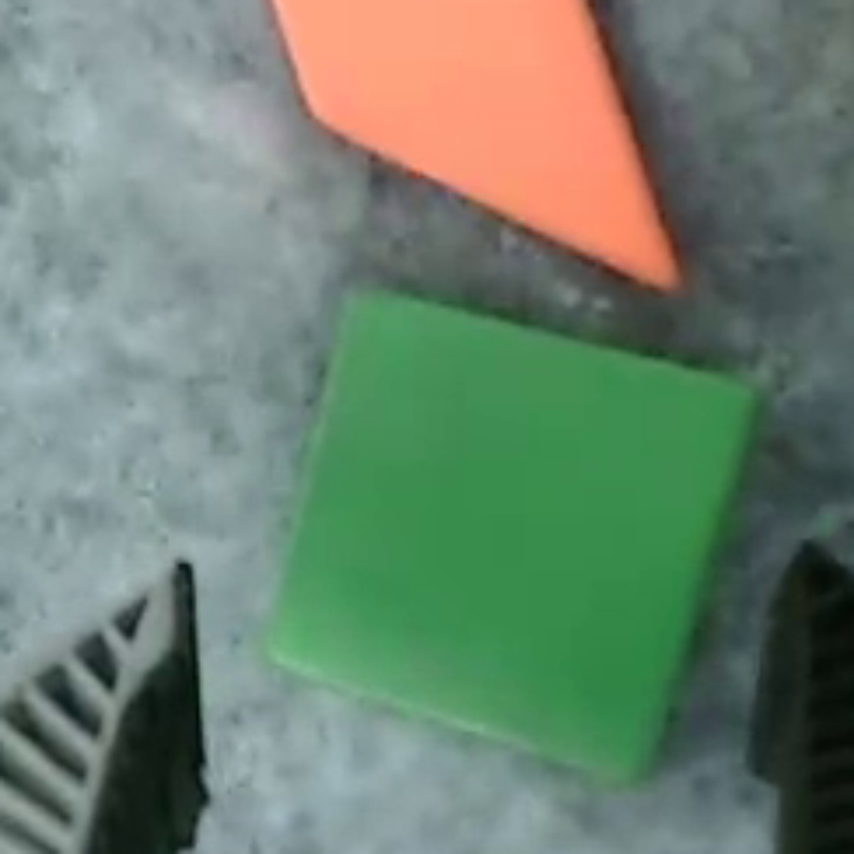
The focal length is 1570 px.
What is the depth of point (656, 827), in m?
0.142
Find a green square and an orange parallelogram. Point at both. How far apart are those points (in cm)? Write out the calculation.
Green square: at (516, 498), depth ≈ 13.4 cm
Orange parallelogram: at (428, 1), depth ≈ 13.5 cm
Offset in the image plane ≈ 4.3 cm
Depth offset = 13.5 - 13.4 = 0.1 cm
Straight-line distance = sqrt(offset in the image plane^2 + depth offset^2) = sqrt(4.3^2 + 0.1^2) = 4.3 cm
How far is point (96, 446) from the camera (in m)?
0.153
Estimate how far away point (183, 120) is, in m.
0.149
